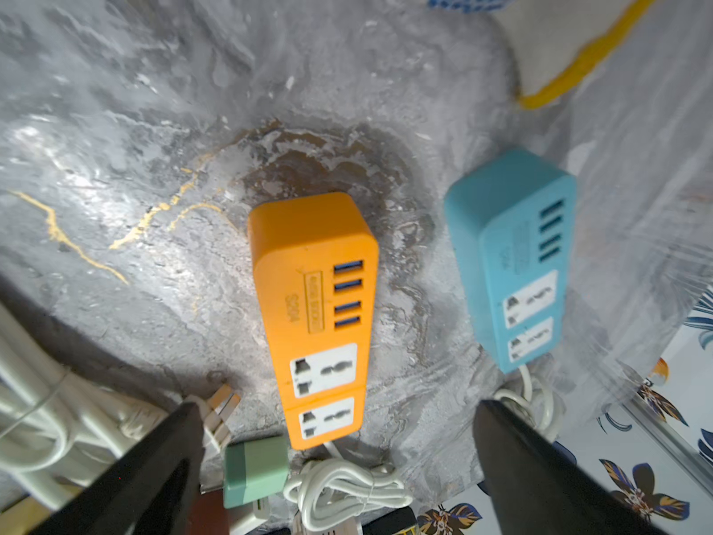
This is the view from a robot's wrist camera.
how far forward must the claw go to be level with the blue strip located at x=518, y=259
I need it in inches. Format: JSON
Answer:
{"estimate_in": 2.8}
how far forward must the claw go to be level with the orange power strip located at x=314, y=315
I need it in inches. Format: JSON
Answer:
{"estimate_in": 1.6}
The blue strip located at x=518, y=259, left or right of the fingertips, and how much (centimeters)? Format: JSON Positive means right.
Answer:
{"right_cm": 8.8}
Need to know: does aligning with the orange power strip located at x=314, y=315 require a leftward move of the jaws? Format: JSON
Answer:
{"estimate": true}
